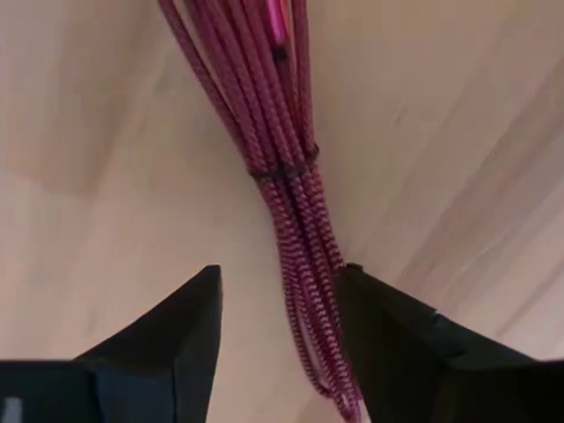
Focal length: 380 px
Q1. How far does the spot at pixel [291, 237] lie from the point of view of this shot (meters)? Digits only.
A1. 0.123

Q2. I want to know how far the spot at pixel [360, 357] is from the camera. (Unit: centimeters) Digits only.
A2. 9.1

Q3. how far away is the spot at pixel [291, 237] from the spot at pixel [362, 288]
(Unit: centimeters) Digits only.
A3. 3.7

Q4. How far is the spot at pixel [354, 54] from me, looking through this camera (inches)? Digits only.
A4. 4.3

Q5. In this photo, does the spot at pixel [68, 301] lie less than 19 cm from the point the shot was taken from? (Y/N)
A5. Y.

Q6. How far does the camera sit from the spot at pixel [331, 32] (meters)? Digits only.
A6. 0.107

